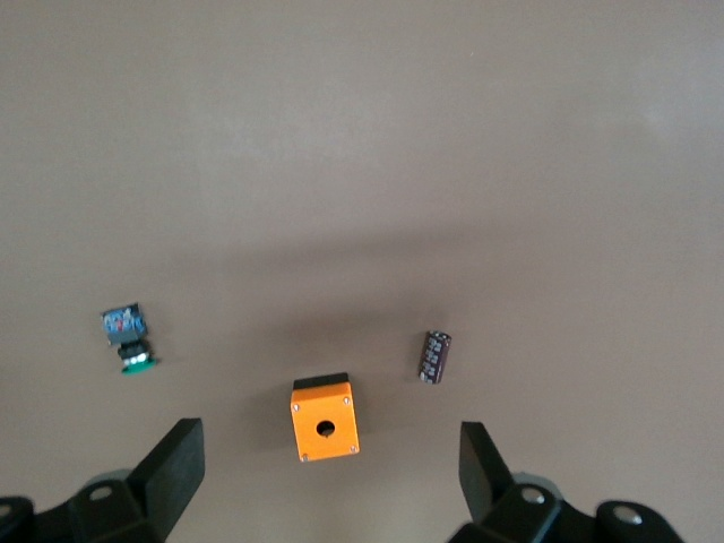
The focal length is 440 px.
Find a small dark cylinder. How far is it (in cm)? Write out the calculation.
Location: (436, 355)
Edge pixels: (427, 383), (439, 331)
Apparent size = √((439 - 427)² + (383 - 331)²) = 53 px
Actual size ≈ 6.8 cm
Distance from the camera = focal length × actual size / apparent size = 440 × 6.8 / 53 = 56.5 cm
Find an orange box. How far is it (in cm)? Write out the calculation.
Location: (324, 419)
Edge pixels: (318, 378), (329, 459)
Apparent size = √((329 - 318)² + (459 - 378)²) = 82 px
Actual size ≈ 9.6 cm
Distance from the camera = focal length × actual size / apparent size = 440 × 9.6 / 82 = 51.5 cm
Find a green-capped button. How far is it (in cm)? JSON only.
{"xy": [127, 337], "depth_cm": 50.0}
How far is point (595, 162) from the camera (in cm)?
54.6
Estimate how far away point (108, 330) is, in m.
0.497
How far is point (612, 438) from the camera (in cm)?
63.4
